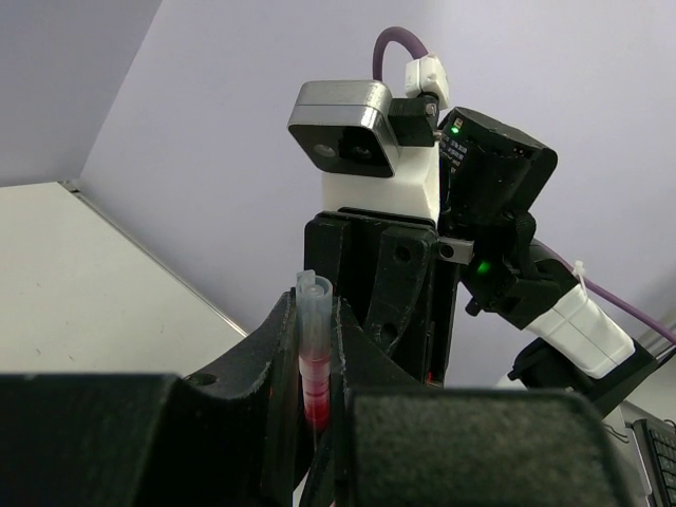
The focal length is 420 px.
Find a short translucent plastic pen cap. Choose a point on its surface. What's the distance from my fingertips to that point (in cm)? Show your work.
Where the fingertips would meet: at (320, 305), depth ≈ 14.9 cm
Short translucent plastic pen cap: at (313, 289), depth ≈ 12.8 cm
Ahead = object depth - fingertip depth = 12.8 - 14.9 = -2.1 cm
Right of the fingertips ≈ -0.1 cm
Down from the fingertips ≈ -0.7 cm
Total distance = √(ahead² + right² + down²) = √((-2.1)² + (-0.1)² + (-0.7)²) = 2.2 cm
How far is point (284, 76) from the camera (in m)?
0.71
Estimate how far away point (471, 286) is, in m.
0.29
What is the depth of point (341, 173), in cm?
20.1
